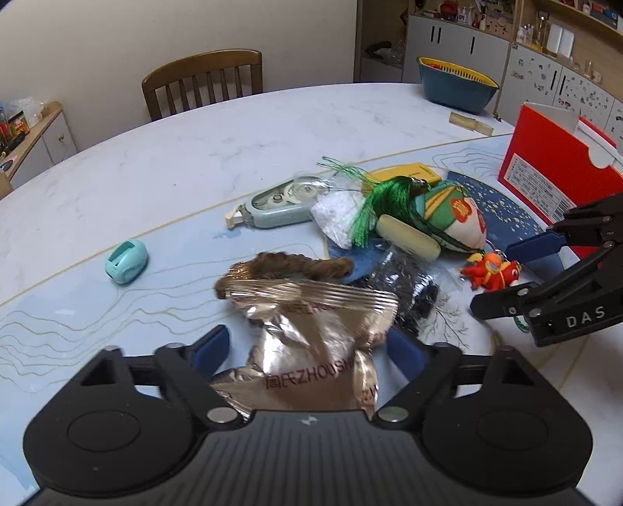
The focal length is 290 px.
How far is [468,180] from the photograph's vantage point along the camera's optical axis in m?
0.301

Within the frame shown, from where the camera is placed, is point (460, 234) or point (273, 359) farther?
point (460, 234)

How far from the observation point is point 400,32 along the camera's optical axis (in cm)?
211.0

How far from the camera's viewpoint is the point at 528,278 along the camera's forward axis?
0.670ft

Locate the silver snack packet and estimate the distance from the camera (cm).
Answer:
(311, 338), 12.8 cm

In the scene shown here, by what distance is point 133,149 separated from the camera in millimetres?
357

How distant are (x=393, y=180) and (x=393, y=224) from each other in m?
0.036

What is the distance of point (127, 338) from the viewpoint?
0.559 feet

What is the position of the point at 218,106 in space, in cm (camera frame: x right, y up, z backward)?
(-15.9, 26.7, -44.5)

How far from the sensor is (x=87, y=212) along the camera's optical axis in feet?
0.866

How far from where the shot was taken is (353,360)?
12.6cm

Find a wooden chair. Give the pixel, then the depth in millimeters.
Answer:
(204, 63), 831 millimeters

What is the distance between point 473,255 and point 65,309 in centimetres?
34.2

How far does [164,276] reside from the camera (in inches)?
8.12

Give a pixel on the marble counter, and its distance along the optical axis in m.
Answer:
(194,143), 0.351 m

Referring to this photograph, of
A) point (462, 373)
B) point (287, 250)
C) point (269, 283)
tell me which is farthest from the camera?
point (287, 250)

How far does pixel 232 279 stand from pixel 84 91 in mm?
1125

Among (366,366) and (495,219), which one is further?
(495,219)

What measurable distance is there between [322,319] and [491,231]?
210 mm

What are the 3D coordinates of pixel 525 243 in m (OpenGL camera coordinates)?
(0.181, 0.013, -0.194)
